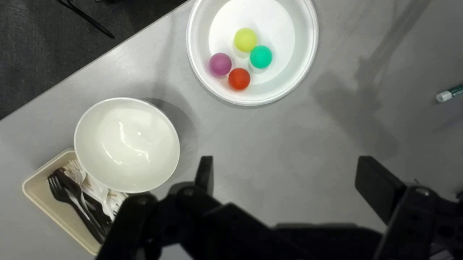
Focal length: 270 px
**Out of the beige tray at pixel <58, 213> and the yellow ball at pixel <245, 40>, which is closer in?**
The yellow ball.

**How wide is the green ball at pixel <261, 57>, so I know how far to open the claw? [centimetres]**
About 4 cm.

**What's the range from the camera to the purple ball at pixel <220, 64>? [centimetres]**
About 45 cm.

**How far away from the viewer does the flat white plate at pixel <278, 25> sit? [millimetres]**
About 465 mm.

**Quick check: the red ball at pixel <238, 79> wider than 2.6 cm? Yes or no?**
Yes.

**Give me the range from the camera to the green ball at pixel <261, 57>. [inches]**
About 18 in.

